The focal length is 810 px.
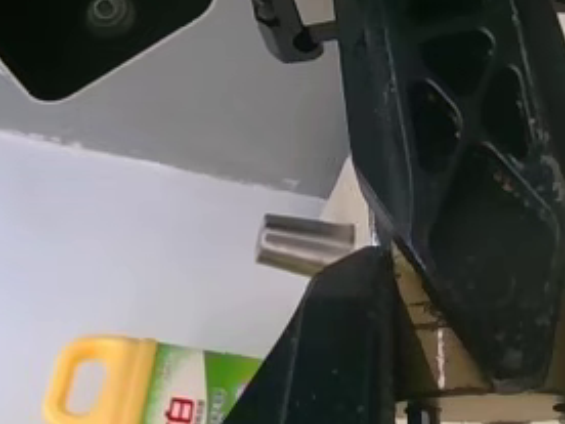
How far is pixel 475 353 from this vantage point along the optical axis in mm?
82

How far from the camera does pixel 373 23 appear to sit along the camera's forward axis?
102mm

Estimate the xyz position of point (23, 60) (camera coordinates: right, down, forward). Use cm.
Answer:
(-4.4, -2.6, 14.6)

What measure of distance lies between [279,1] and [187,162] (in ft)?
2.583

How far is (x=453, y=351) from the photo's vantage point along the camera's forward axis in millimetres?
84

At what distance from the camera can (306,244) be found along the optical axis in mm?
676

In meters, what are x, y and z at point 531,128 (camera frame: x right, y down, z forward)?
(0.029, -0.010, 0.090)

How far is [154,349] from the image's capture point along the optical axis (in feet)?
2.238

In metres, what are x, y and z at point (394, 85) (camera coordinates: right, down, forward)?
(0.013, -0.015, 0.096)

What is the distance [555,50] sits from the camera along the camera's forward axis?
0.316 ft

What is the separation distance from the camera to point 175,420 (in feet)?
2.135

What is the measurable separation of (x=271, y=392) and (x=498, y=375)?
0.081 ft

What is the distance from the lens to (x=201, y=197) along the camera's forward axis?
0.890 m

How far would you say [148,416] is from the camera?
0.651 meters
